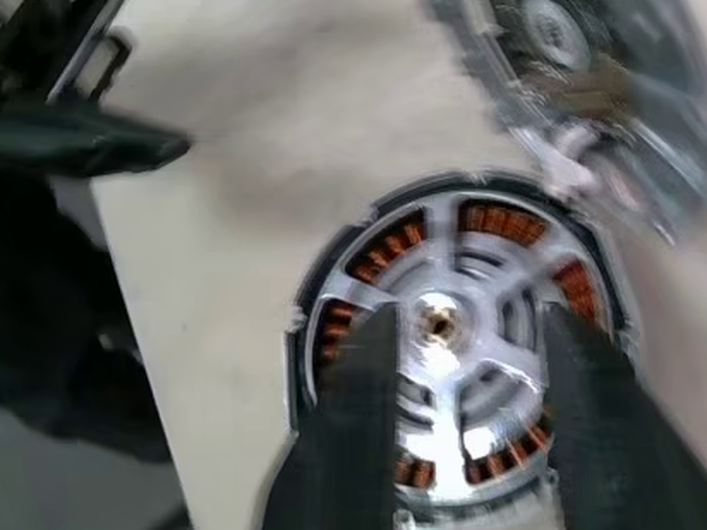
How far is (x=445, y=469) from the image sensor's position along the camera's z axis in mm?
147

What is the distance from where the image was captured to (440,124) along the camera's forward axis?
0.230 meters

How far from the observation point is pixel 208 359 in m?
0.226

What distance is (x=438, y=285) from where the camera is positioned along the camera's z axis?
0.529 ft

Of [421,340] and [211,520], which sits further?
[211,520]

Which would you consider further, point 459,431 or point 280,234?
point 280,234

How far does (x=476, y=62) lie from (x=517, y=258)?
46 mm

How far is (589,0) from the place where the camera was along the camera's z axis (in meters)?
0.108

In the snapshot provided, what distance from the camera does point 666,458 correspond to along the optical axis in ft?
0.229

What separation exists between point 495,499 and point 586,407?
0.071 meters

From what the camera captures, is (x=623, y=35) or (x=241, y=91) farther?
(x=241, y=91)

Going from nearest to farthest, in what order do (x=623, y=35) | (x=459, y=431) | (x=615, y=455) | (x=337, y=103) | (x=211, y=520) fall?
1. (x=615, y=455)
2. (x=623, y=35)
3. (x=459, y=431)
4. (x=211, y=520)
5. (x=337, y=103)

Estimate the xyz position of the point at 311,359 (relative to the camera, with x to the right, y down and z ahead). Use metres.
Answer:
(-0.010, 0.022, 0.165)

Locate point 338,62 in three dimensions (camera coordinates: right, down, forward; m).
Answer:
(-0.005, -0.081, 0.270)

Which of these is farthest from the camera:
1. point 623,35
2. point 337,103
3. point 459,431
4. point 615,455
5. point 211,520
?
point 337,103

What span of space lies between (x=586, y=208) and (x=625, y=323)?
2.9 centimetres

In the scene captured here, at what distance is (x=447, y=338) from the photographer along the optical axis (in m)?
0.156

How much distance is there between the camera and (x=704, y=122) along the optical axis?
0.099 m

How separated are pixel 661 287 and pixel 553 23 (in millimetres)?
78

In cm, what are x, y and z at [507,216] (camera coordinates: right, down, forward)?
(3.7, -1.2, 16.1)

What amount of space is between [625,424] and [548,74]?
0.081 metres

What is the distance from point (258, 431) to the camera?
0.202 m

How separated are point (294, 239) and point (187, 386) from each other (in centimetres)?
5.8
